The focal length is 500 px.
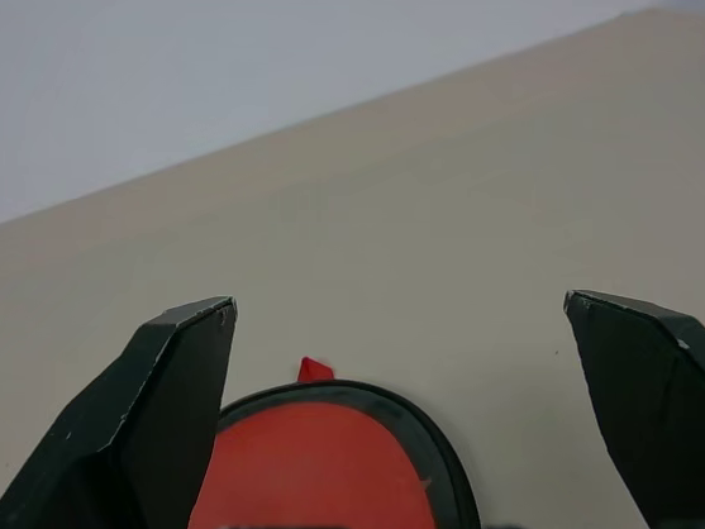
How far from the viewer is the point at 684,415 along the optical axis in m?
0.07

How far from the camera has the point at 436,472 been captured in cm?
18.6

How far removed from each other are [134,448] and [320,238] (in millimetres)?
316

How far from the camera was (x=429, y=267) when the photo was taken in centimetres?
30.7

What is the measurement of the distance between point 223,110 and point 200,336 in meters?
0.57

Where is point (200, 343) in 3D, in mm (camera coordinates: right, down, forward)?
(-25, 13, 82)

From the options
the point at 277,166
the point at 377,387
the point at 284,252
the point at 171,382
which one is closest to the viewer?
the point at 171,382

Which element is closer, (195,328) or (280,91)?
(195,328)

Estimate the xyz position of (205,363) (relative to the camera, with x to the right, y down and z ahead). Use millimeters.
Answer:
(-25, 17, 84)

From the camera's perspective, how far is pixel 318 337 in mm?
286

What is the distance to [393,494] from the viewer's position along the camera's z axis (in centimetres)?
18.6

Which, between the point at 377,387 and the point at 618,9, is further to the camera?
the point at 618,9

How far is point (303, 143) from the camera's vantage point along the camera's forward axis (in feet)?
1.81

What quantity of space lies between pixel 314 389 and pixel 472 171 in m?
0.23

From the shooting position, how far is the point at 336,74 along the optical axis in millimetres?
589

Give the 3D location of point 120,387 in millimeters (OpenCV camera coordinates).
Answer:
(-30, 16, 64)

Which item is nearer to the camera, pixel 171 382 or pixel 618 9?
pixel 171 382

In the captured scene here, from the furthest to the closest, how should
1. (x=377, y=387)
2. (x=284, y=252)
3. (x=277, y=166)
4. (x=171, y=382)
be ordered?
(x=277, y=166) → (x=284, y=252) → (x=377, y=387) → (x=171, y=382)

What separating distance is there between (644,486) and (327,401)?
16.6 cm

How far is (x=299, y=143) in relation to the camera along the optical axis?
555 millimetres

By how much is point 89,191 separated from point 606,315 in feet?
2.28

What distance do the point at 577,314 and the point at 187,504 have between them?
0.255 ft

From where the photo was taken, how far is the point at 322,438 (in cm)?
21.6
